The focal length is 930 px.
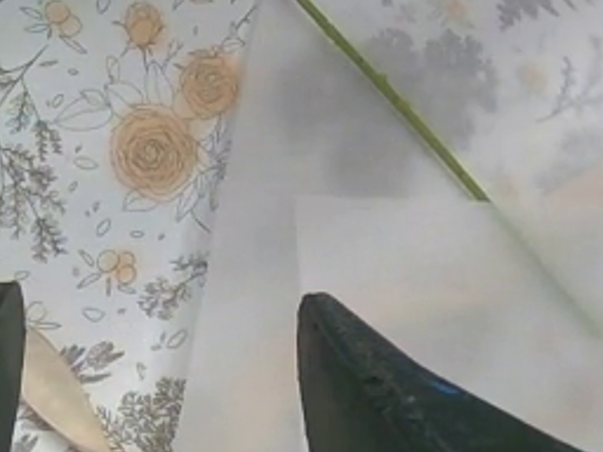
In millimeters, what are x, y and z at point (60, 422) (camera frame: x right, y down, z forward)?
(-97, 79, 364)

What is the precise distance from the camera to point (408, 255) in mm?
448

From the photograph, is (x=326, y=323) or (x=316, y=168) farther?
(x=316, y=168)

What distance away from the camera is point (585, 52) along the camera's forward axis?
1.697 ft

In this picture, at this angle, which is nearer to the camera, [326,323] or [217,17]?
[326,323]

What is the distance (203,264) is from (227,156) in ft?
0.161

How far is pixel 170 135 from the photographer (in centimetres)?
39.8

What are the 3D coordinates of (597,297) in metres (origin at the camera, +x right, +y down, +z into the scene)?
(0.150, 0.037, 0.503)

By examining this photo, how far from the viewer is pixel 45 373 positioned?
36.1cm

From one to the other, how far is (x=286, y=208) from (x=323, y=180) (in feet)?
0.080

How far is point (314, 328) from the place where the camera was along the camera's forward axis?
138 millimetres

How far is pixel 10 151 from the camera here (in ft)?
1.193

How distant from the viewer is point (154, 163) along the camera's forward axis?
0.394 metres

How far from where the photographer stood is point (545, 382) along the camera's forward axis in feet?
1.581

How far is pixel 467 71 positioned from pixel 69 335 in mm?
240

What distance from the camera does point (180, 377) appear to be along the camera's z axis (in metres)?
0.392

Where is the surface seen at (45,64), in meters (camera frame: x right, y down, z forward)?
(-0.106, -0.067, 0.373)

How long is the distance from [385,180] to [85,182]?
146 millimetres

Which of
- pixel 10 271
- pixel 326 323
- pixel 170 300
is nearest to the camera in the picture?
pixel 326 323

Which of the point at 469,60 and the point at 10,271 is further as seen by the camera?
the point at 469,60

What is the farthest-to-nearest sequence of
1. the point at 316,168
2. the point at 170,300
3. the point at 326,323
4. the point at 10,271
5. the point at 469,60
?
1. the point at 469,60
2. the point at 316,168
3. the point at 170,300
4. the point at 10,271
5. the point at 326,323

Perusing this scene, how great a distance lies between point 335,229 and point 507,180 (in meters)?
0.107

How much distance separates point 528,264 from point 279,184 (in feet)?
0.472
